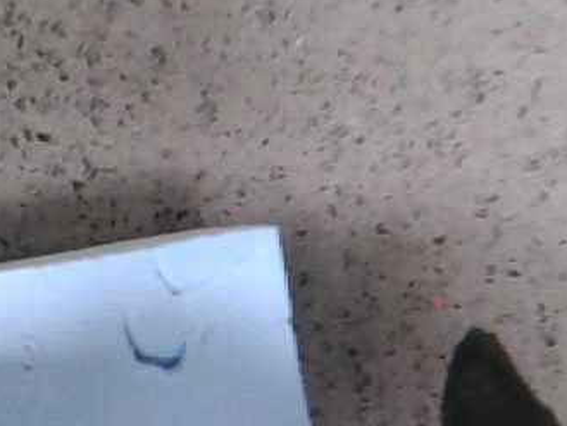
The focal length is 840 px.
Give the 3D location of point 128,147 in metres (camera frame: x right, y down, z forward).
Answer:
(-0.033, -0.014, 0.179)

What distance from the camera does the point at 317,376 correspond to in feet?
0.615

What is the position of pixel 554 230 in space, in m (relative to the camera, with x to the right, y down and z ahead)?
(0.062, 0.004, 0.204)

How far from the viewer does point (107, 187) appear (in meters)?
0.177

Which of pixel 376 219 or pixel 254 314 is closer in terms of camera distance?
pixel 254 314

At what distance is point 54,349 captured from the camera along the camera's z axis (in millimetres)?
116

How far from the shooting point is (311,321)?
18.8cm

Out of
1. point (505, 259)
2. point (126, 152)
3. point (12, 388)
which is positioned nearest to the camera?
point (12, 388)

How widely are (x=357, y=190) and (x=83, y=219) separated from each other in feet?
0.200

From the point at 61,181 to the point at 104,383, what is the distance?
68 millimetres

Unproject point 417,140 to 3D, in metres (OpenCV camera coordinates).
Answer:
(0.030, -0.016, 0.196)

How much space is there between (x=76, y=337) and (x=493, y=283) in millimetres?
113

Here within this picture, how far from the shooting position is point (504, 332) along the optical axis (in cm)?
20.0

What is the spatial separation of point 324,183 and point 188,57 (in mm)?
41

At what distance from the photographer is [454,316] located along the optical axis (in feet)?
0.644

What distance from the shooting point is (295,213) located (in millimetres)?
188

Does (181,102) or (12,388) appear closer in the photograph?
(12,388)

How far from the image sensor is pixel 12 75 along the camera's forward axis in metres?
0.173

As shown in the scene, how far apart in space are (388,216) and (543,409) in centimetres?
10.3

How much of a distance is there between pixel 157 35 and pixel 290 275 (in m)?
0.059

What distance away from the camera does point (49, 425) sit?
0.377 ft

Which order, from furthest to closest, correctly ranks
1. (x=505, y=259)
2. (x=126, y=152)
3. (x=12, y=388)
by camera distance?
(x=505, y=259), (x=126, y=152), (x=12, y=388)
